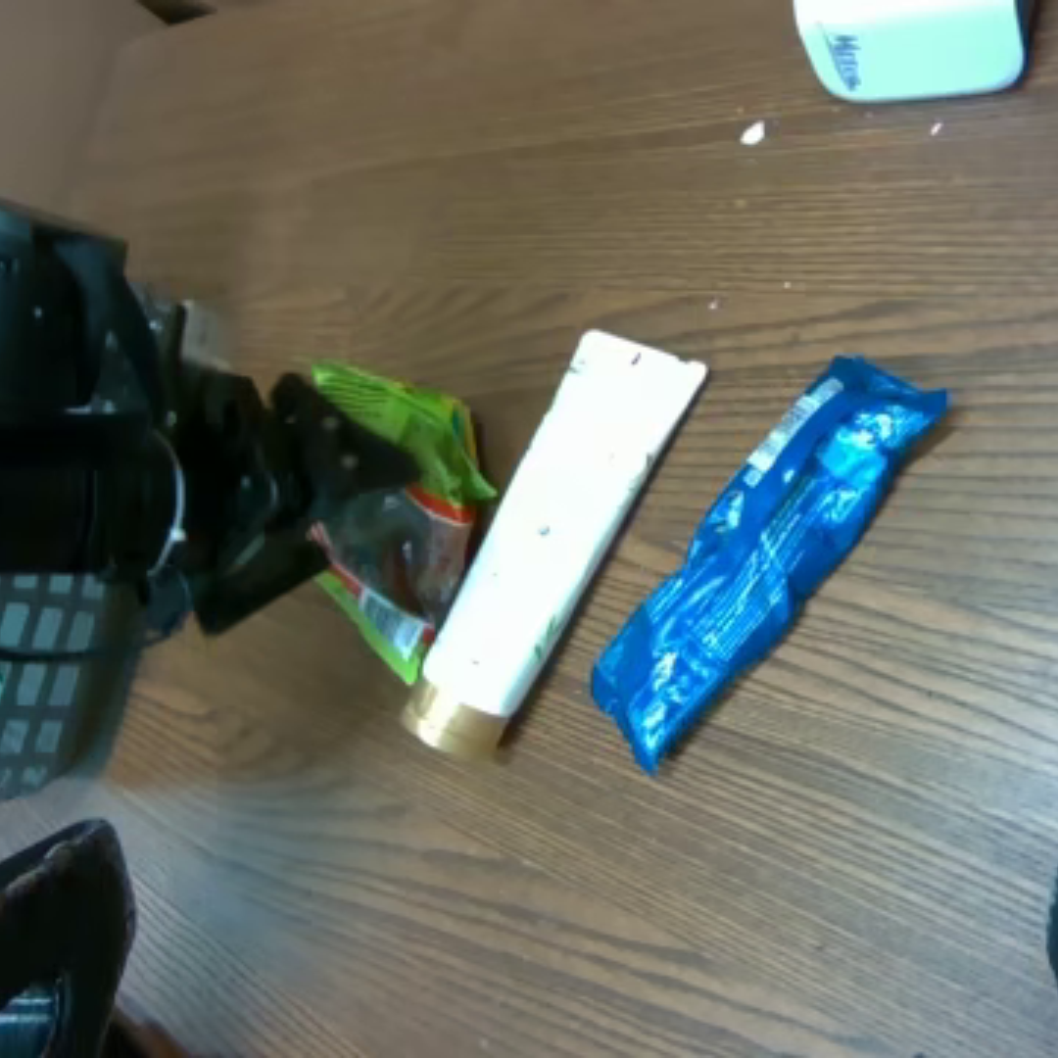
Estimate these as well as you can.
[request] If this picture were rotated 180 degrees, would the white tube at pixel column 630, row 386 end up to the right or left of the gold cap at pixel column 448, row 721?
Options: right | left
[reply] left
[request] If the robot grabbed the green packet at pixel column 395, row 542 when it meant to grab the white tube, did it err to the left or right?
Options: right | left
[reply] left
